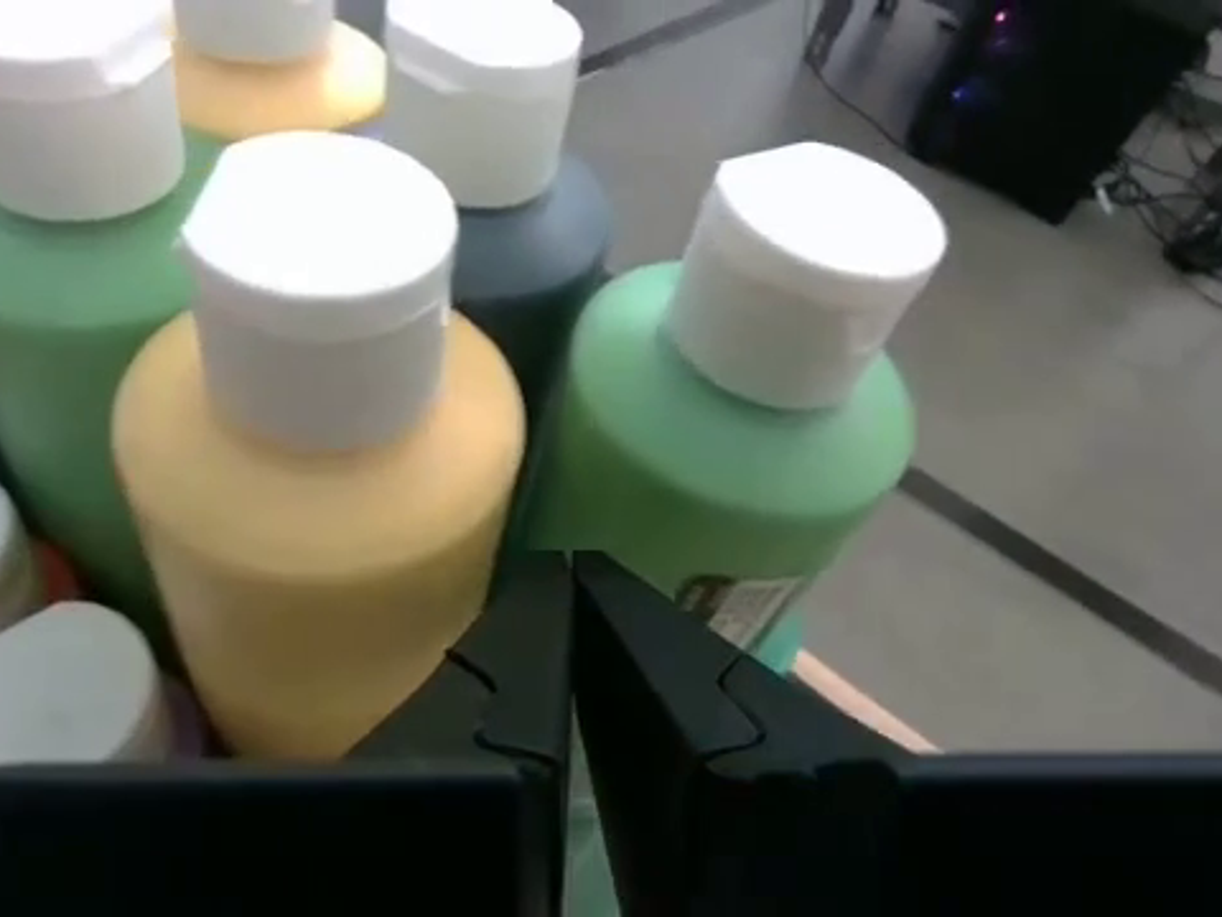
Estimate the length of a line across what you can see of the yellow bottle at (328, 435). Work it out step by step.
Actual size ≈ 4.4 cm
Endpoints: (132, 503), (510, 373)
Size in pixels = sqrt((510 - 132)^2 + (503 - 373)^2) = 400 px
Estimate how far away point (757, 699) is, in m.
0.067
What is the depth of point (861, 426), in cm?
10.7
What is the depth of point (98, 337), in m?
0.104
